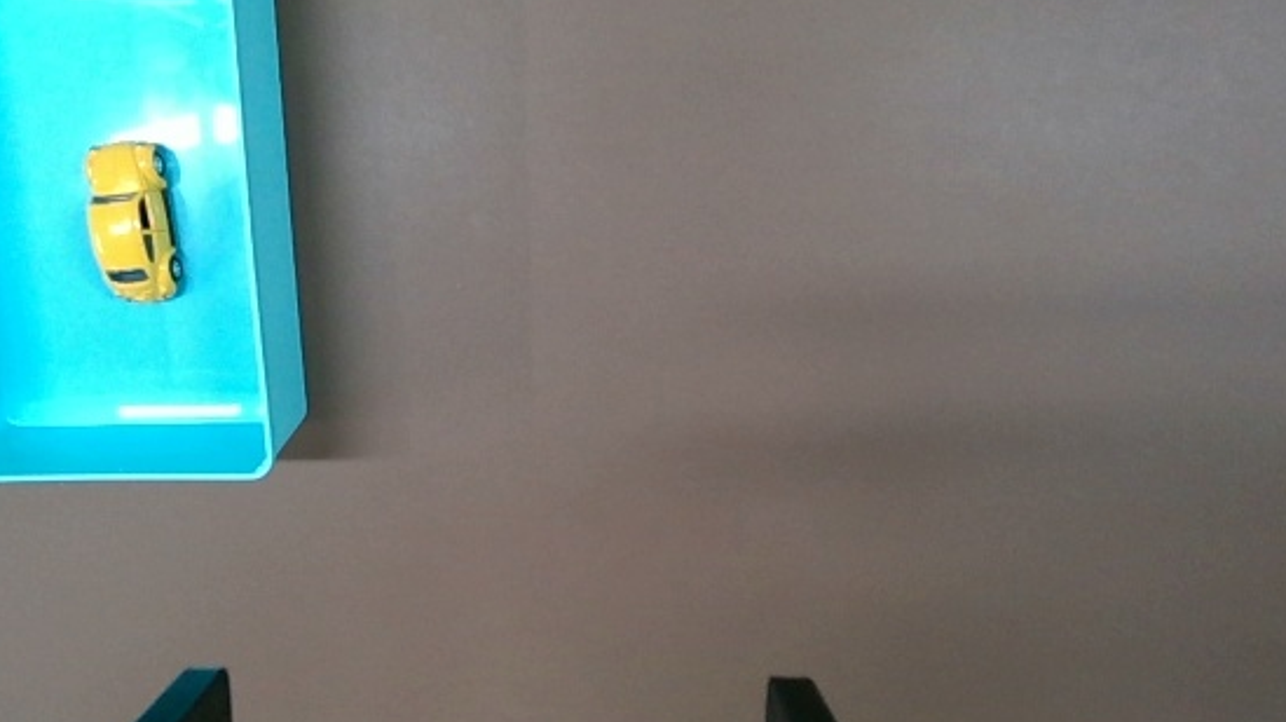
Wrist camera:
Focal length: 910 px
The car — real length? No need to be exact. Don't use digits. Ten centimetres
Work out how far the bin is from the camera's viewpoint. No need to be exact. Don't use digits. Fifty-four centimetres
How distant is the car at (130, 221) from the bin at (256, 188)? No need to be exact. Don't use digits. Eleven centimetres
